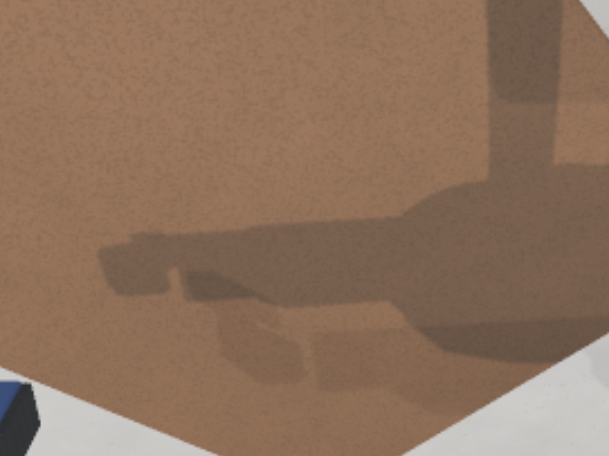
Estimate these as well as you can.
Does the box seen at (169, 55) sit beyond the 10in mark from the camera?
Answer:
No
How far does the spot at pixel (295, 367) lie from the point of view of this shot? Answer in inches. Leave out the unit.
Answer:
8.1
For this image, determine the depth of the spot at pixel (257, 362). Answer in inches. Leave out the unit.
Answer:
8.0
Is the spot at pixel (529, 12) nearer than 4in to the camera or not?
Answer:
No
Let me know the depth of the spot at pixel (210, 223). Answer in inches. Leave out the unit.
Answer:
6.4
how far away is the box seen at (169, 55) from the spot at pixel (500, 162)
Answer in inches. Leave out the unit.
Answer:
3.2
